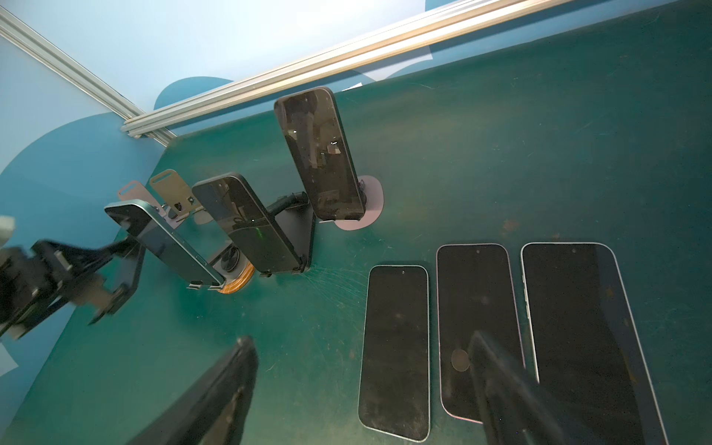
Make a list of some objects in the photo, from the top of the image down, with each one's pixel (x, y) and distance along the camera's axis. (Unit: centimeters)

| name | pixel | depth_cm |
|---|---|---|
| black smartphone | [310, 122] | 25.6 |
| black smartphone | [228, 198] | 27.3 |
| black phone stand | [293, 213] | 40.0 |
| black smartphone | [141, 220] | 28.2 |
| orange round phone stand | [233, 287] | 38.0 |
| black smartphone | [475, 292] | 25.6 |
| black smartphone | [588, 354] | 20.6 |
| black smartphone | [394, 399] | 24.3 |

